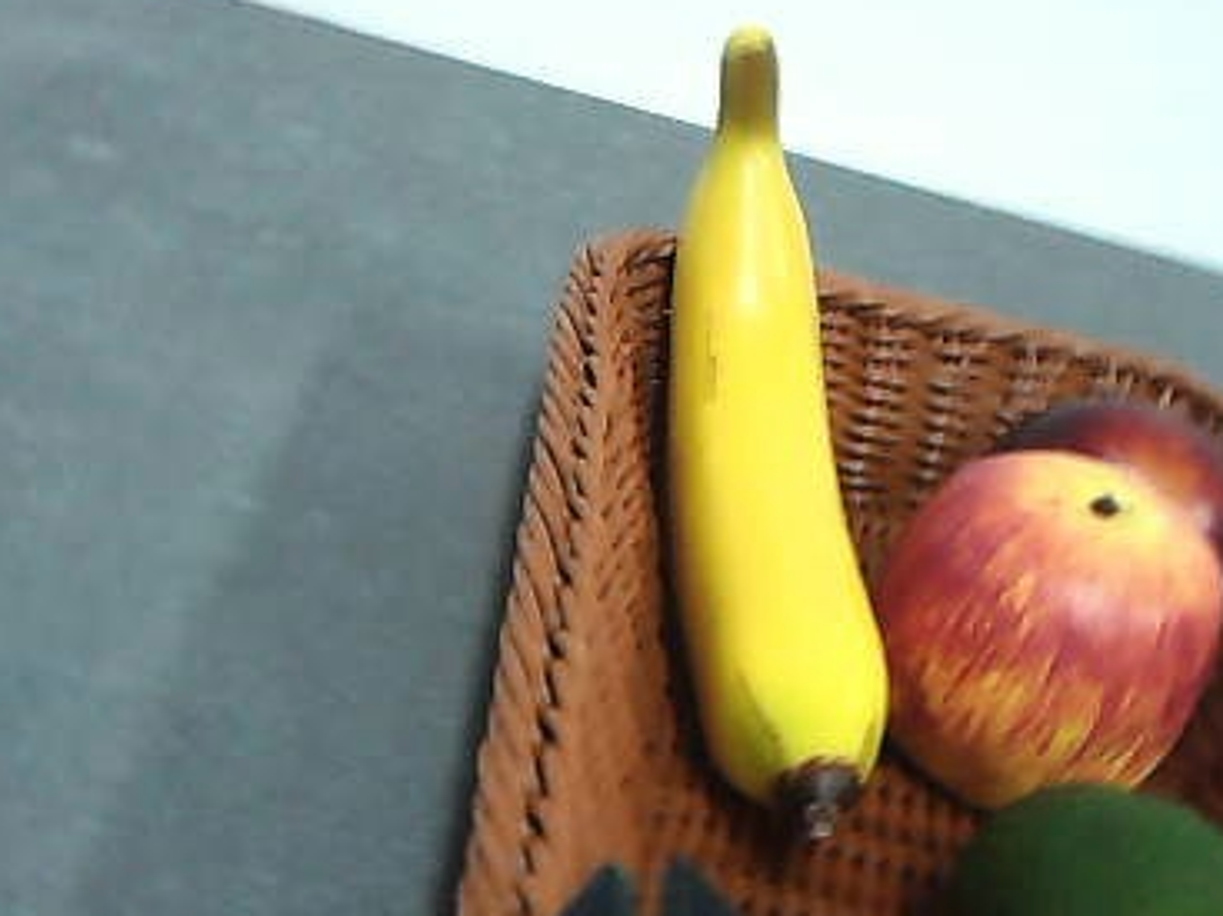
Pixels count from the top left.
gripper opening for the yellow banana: 1.5 inches
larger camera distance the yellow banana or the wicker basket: The yellow banana
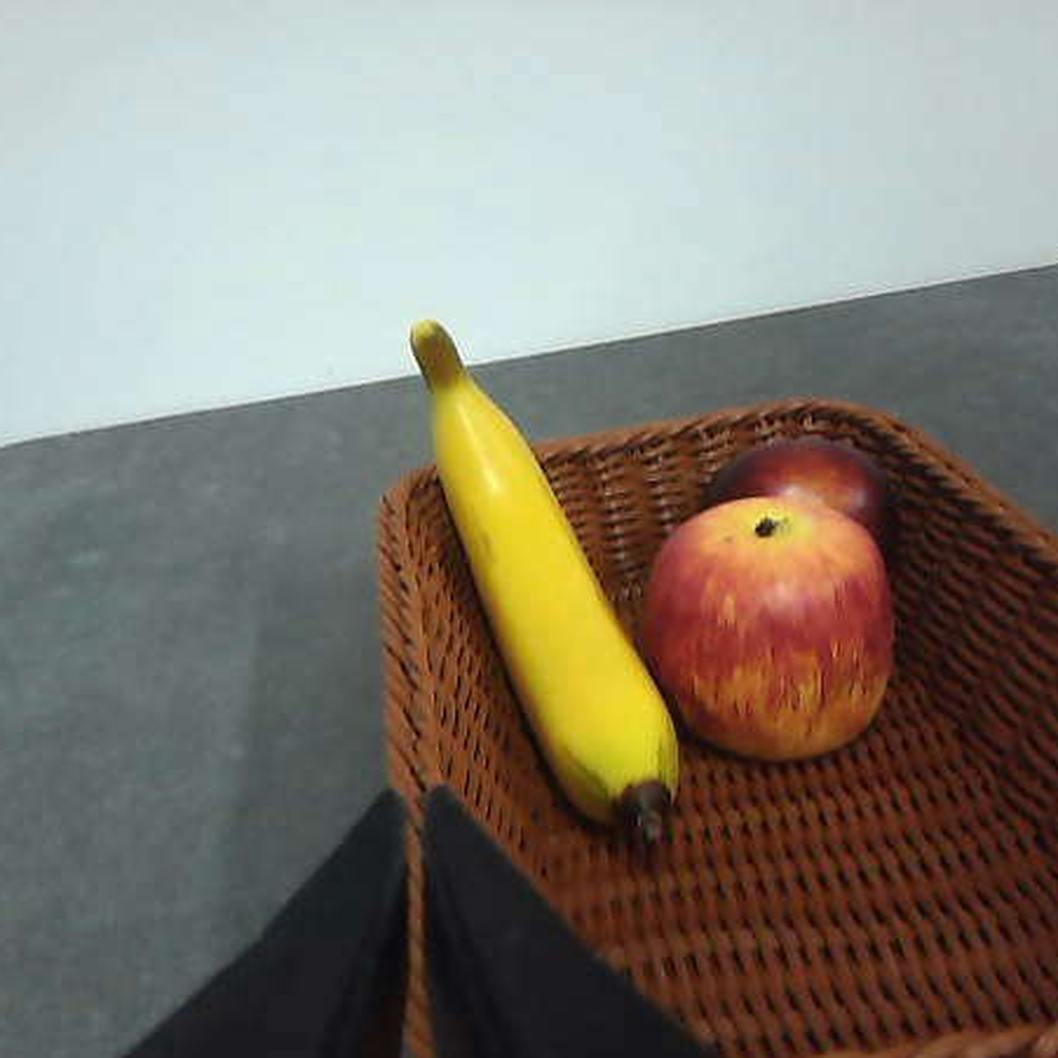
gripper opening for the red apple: 2.8 inches
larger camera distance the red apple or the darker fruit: The darker fruit
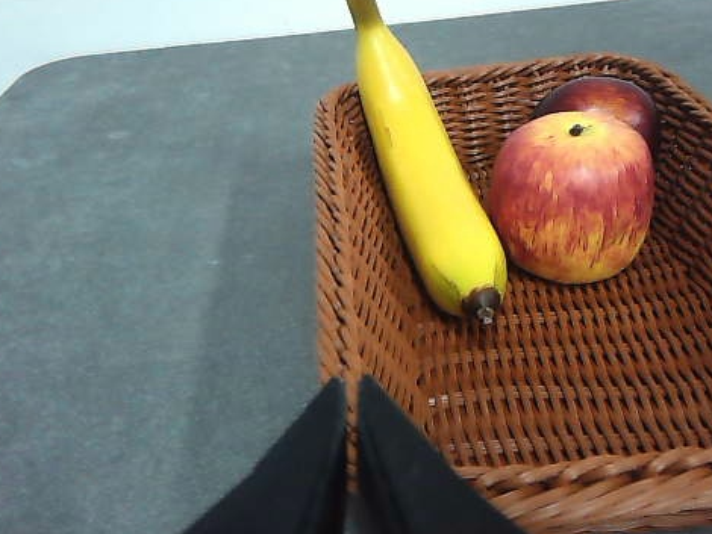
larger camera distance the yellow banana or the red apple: The yellow banana
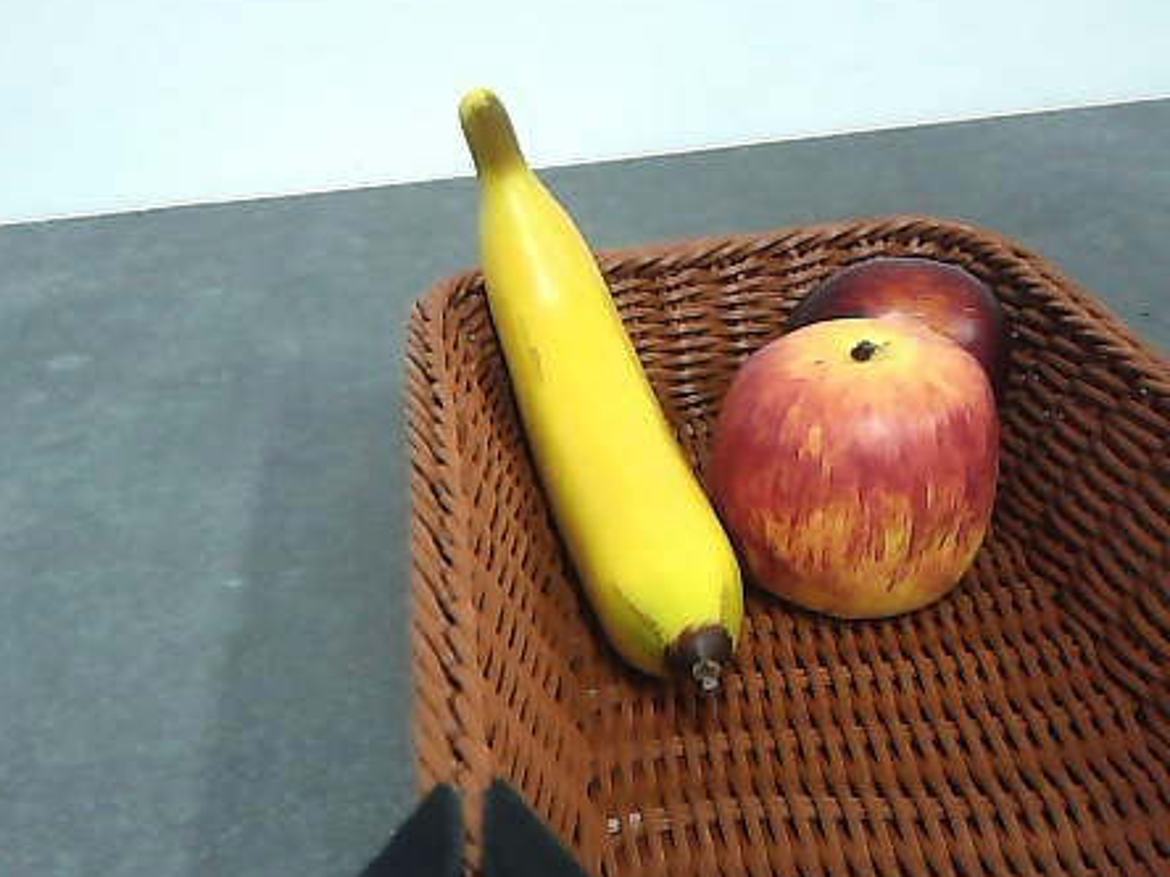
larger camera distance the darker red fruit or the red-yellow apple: The darker red fruit
